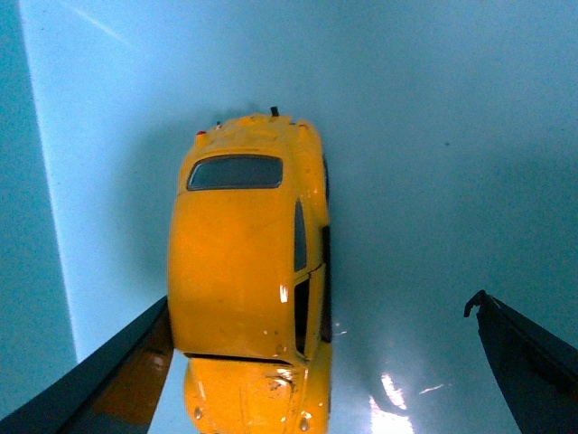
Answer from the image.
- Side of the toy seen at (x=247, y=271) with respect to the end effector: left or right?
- I'm going with left.
